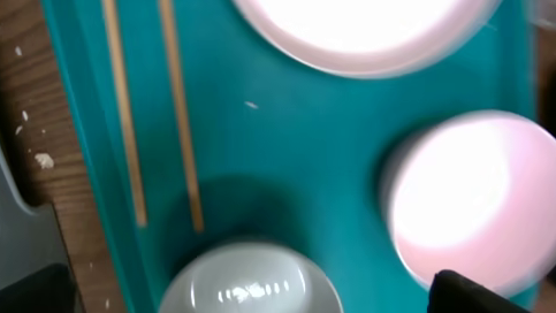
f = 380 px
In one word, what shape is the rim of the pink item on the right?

Round

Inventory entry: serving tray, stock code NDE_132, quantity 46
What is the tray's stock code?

NDE_132

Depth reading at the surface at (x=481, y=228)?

~0.277 metres

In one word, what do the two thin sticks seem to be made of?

Wood

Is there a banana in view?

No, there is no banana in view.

